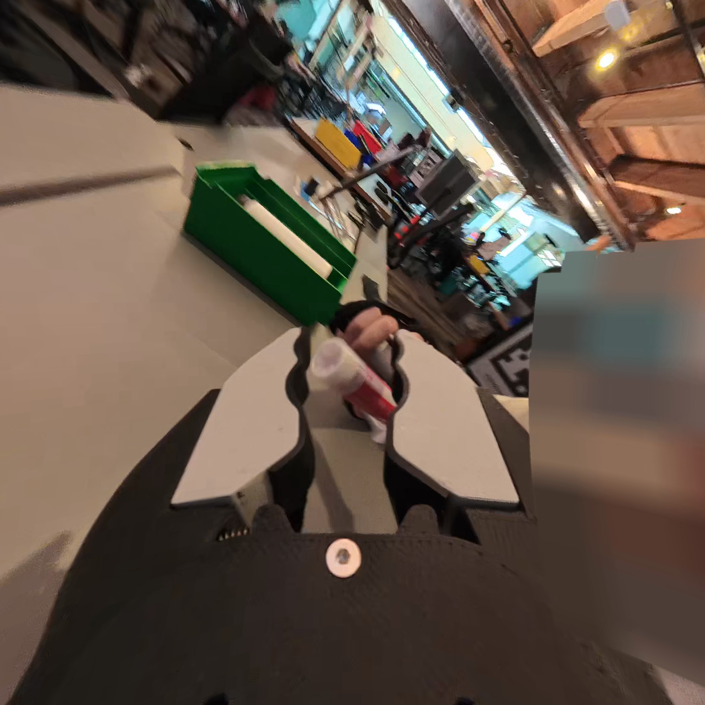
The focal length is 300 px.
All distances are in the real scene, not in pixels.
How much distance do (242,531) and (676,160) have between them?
6.711 m

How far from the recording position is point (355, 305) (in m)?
0.308

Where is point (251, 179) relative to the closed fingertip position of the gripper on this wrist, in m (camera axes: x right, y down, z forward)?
(-0.203, -0.343, 0.456)

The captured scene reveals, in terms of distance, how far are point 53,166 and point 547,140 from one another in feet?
21.647

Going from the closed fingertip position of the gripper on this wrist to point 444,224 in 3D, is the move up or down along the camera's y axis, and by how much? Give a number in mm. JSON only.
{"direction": "up", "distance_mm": 888}

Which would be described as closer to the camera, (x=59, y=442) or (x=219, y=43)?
(x=59, y=442)

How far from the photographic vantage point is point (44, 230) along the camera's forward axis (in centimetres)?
32.2

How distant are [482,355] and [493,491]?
0.967 meters

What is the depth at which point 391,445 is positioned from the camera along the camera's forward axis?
0.243 feet

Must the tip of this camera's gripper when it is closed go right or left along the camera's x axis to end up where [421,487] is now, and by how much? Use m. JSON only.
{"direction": "right", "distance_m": 0.017}

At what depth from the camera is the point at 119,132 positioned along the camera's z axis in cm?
52.2

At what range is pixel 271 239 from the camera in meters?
0.460

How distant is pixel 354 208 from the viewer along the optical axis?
1.575 m

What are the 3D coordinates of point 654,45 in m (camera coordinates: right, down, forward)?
(3.165, -3.223, 3.104)

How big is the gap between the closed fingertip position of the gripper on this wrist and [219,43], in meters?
1.102

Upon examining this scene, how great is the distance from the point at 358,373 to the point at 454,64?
268.16 inches

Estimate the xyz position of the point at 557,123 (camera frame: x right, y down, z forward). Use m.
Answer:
(3.247, -3.631, 4.683)

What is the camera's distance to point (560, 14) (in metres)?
3.898

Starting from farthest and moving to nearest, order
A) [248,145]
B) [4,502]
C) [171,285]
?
[248,145] → [171,285] → [4,502]

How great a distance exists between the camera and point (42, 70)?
84.1 centimetres

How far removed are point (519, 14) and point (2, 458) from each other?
681.1 centimetres

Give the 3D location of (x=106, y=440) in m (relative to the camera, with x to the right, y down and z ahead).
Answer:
(-0.206, 0.074, 0.248)

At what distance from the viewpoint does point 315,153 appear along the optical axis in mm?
1688

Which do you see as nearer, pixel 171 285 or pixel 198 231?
pixel 171 285

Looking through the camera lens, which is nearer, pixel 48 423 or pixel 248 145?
pixel 48 423

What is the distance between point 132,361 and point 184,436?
0.291 metres

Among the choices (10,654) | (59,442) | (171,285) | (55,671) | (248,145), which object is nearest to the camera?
(55,671)
